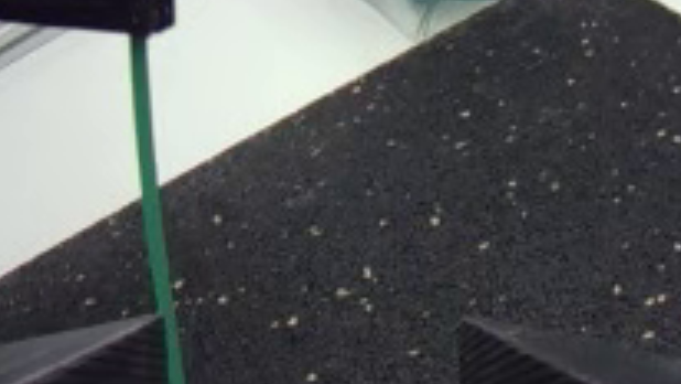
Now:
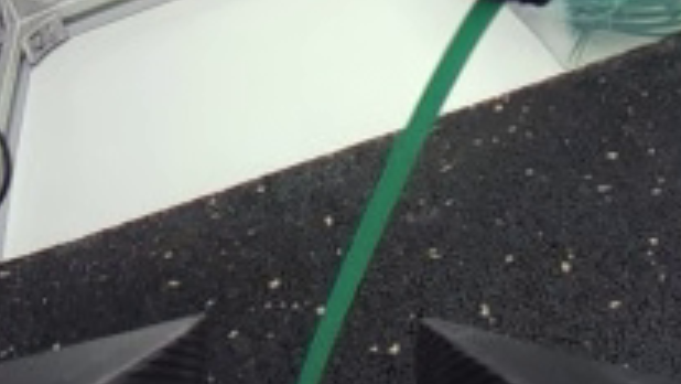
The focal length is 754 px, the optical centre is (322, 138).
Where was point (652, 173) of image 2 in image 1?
[505, 123]
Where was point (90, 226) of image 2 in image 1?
[7, 265]
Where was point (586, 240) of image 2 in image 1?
[450, 193]
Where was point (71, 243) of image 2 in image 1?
out of view
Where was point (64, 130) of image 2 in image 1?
out of view
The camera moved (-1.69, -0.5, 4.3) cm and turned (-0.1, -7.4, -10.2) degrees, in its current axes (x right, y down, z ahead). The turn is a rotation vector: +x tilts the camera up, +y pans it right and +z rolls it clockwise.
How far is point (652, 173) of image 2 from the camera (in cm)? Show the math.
In image 1: (505, 123)
Lens distortion: too large to triangulate
Depth: about 41.5 cm
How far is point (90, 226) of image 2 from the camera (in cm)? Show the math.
In image 1: (7, 265)
Lens distortion: too large to triangulate
Depth: about 51.4 cm
